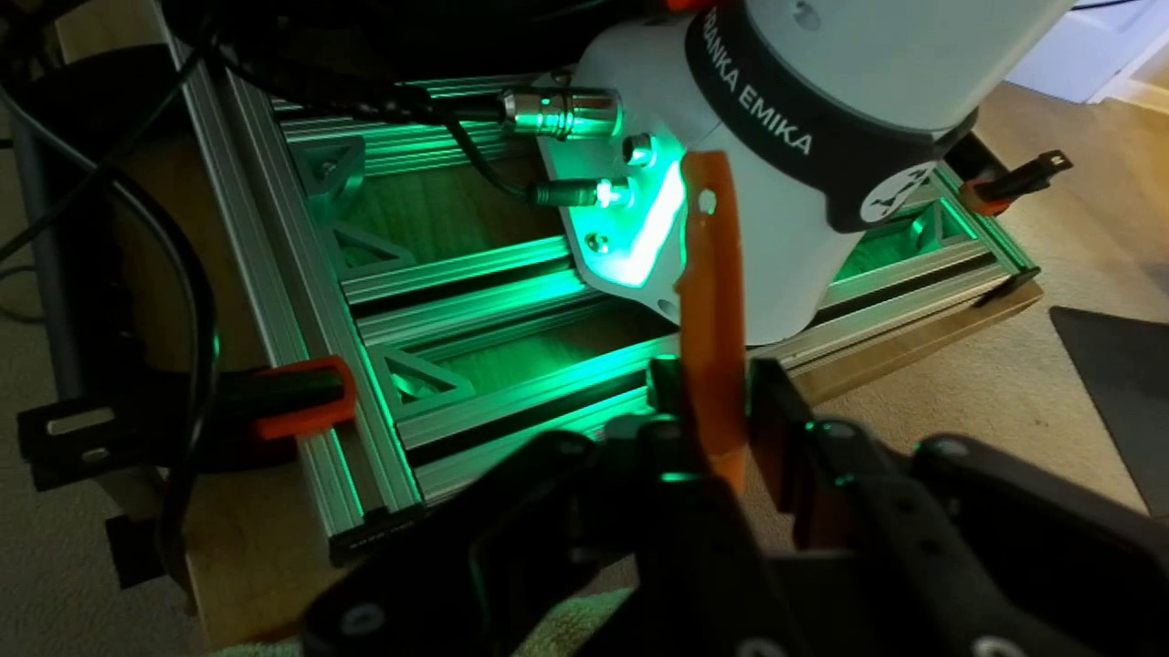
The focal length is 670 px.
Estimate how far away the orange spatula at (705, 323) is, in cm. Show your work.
True size ≈ 1.5 cm
Edges: (680, 324), (743, 322)
Size in the image = √((743 - 680)² + (324 - 322)²) = 63 px
Distance from the camera = focal length × true size / size in the image = 670 × 1.5 / 63 = 16.0 cm
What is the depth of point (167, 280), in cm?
32.1
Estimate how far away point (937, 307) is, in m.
0.45
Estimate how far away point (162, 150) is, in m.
0.36
